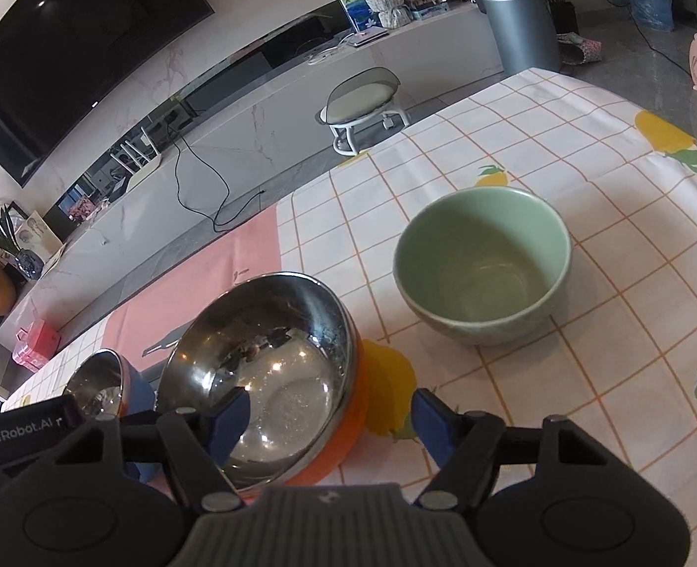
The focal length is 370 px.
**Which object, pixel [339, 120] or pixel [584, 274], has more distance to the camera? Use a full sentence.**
Of the two, pixel [339, 120] and pixel [584, 274], the farther is pixel [339, 120].

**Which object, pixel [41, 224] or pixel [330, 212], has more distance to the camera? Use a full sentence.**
Of the two, pixel [41, 224] and pixel [330, 212], the farther is pixel [41, 224].

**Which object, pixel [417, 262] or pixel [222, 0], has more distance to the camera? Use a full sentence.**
Of the two, pixel [417, 262] and pixel [222, 0], the farther is pixel [222, 0].

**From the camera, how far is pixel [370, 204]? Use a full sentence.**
Seen from the camera, pixel [370, 204] lies at a depth of 33 cm.

